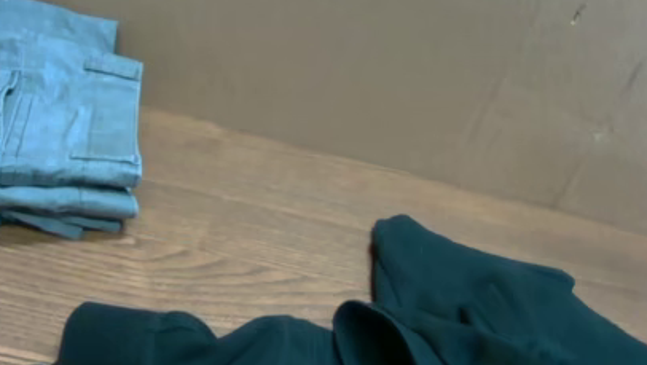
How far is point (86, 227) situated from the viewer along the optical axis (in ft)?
1.210

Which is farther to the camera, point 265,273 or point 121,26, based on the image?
point 121,26

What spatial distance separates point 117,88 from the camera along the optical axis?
1.540 feet

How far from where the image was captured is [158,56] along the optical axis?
570 millimetres

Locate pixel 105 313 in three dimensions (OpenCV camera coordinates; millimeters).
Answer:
(-112, 67, 260)

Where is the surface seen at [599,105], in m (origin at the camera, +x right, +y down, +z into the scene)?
(0.318, -0.088, 0.607)

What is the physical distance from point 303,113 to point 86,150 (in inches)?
11.09

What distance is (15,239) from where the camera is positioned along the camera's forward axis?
0.345 metres

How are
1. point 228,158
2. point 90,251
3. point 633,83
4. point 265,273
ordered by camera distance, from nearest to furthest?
point 90,251 → point 265,273 → point 228,158 → point 633,83

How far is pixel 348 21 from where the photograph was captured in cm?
55.5

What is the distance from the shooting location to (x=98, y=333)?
0.246m

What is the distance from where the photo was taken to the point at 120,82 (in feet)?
1.565

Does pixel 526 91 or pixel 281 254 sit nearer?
pixel 281 254

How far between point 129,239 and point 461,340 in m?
0.245

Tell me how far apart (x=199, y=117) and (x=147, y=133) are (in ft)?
0.260

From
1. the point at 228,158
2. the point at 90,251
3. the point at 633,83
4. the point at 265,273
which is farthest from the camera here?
the point at 633,83

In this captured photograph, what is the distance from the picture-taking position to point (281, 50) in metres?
0.568

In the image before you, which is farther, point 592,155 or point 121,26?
point 592,155

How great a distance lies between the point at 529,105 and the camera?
605mm

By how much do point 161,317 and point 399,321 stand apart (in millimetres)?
137

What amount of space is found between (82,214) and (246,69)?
10.94 inches

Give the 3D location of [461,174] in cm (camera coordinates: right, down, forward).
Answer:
(16.9, -0.9, 64.4)

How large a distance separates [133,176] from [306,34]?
27.6 centimetres
